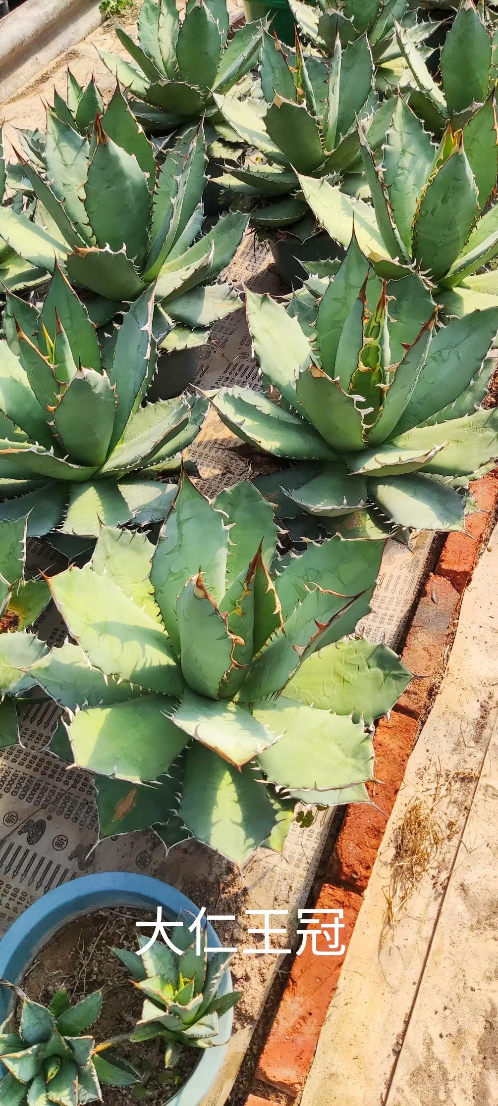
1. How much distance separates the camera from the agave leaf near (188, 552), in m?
About 1.030 metres
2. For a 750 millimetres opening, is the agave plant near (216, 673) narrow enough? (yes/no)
Yes
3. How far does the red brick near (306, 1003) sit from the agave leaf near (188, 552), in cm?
About 50.2 centimetres
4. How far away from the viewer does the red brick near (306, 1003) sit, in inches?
About 43.9 inches
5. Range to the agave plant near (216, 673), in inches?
About 38.4 inches
